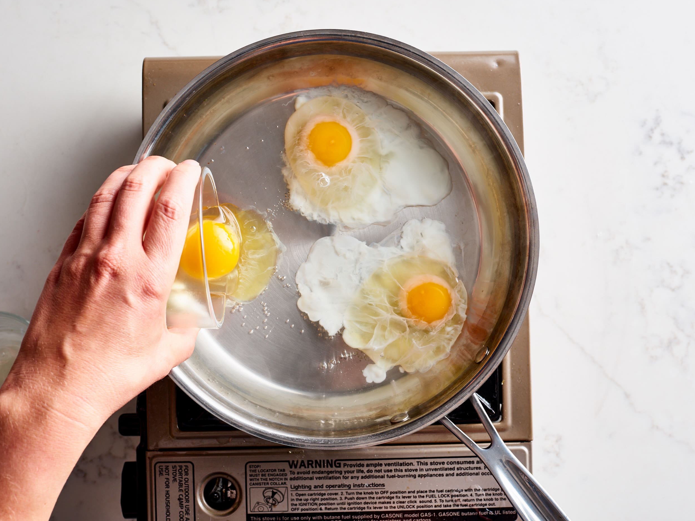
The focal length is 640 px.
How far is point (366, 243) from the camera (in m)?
0.513
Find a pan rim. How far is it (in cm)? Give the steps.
Position in the image: (524, 190)
Endpoints: (349, 32), (393, 439)
Span in the image = √((393 − 349)² + (439 − 32)²) = 409 px
Physical span ≈ 28.3 cm
Distance = focal length × physical span ÷ span in the image = 640 × 28.3 ÷ 409 = 44.3 cm
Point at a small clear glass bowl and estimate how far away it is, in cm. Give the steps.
Position in the image: (200, 289)
Endpoints: (193, 326), (208, 168)
Span in the image = √((208 − 193)² + (326 − 168)²) = 159 px
Physical span ≈ 10.1 cm
Distance = focal length × physical span ÷ span in the image = 640 × 10.1 ÷ 159 = 40.7 cm
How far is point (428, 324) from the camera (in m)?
0.507
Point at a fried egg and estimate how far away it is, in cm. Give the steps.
Position in the image: (387, 296)
Endpoints: (298, 271), (464, 316)
Span in the image = √((464 − 298)² + (316 − 271)²) = 172 px
Physical span ≈ 13.7 cm
Distance = focal length × physical span ÷ span in the image = 640 × 13.7 ÷ 172 = 51.0 cm
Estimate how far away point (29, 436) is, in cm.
35.9
